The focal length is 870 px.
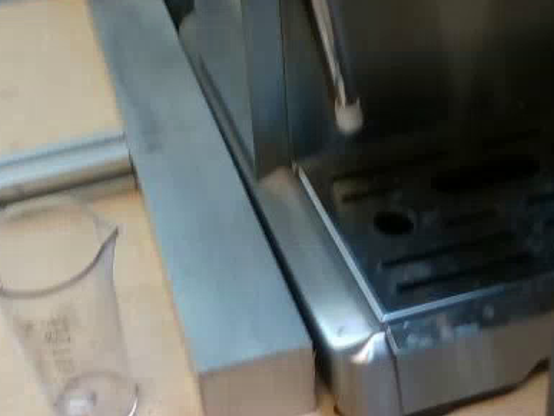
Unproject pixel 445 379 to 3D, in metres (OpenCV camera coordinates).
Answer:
(0.071, 0.073, 0.375)

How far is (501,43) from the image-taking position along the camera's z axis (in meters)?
0.44

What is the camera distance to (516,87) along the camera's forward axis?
45.9 cm

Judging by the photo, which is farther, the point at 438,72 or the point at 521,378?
the point at 438,72

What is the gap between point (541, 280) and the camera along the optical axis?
14.90 inches

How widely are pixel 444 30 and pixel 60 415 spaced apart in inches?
9.91

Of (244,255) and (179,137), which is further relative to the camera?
(179,137)

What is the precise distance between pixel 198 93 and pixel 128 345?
153 mm

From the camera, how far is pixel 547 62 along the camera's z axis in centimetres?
45.5

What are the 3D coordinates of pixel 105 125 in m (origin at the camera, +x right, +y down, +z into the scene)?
(-0.112, -0.054, 0.561)

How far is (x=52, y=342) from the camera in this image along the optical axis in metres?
0.34

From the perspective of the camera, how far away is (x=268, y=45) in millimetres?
399

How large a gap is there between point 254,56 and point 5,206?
192mm

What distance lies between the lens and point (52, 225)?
13.94 inches

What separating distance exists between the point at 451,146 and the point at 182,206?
0.14 meters

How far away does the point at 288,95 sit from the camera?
41.9 cm

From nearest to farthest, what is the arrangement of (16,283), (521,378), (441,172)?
1. (16,283)
2. (521,378)
3. (441,172)

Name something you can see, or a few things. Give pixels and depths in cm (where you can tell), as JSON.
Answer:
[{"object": "thin steam pipe", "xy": [332, 60], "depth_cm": 40.6}, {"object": "coffee machine", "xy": [437, 32], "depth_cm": 42.1}, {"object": "metal bar", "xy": [179, 175], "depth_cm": 44.4}, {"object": "measuring glass", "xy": [57, 325]}]
